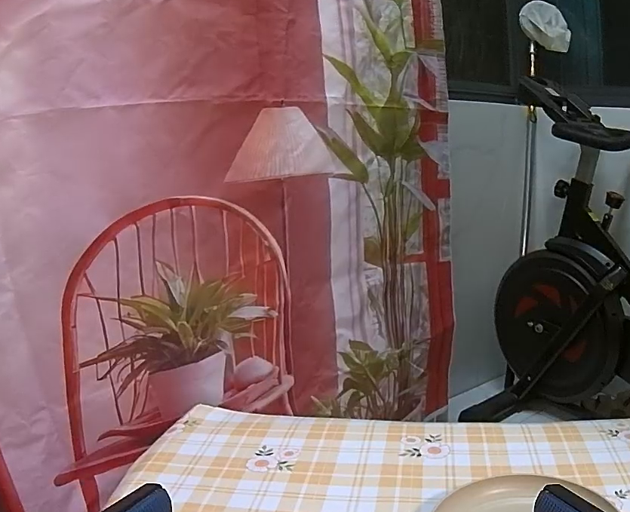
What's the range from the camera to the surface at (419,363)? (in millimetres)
1256 millimetres.
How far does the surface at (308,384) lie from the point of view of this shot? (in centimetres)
104.3 centimetres.
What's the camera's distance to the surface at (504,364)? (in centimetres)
191.3 centimetres.
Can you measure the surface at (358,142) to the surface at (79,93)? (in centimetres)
54.4 centimetres.
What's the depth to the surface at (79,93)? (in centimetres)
68.2 centimetres.
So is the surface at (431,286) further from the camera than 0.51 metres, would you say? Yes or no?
Yes.
